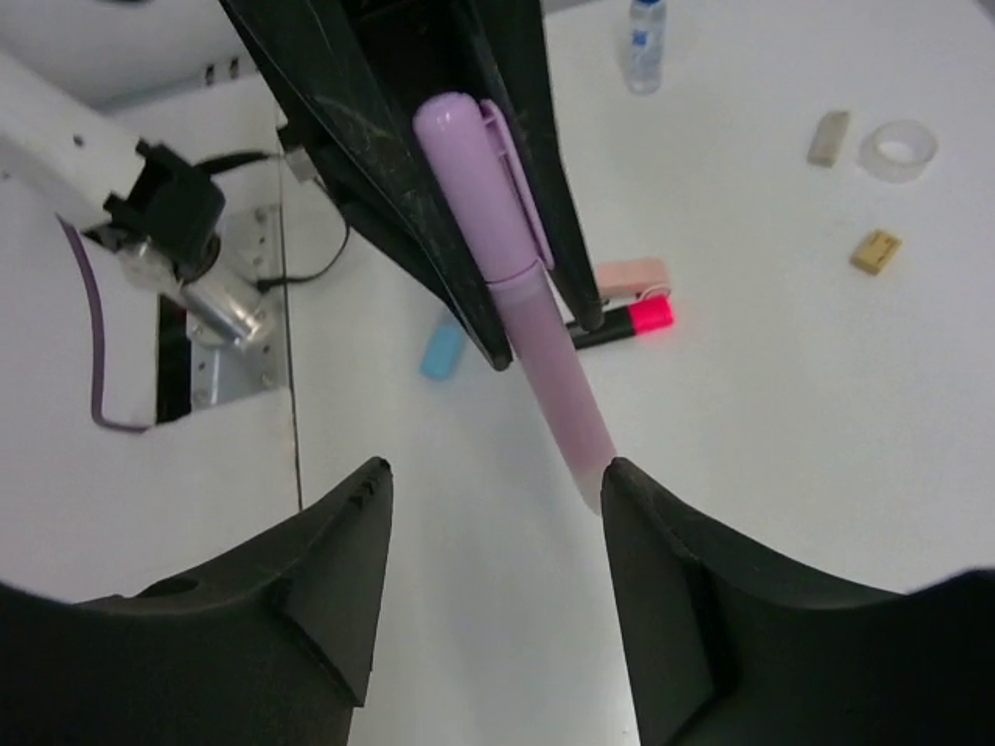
Horizontal move in the image needed to bring the small beige block at (x=876, y=252) to the lilac highlighter at (x=464, y=135): left.
In terms of distance from the viewer, the lilac highlighter at (x=464, y=135) is, compared with the small beige block at (x=876, y=252), closer.
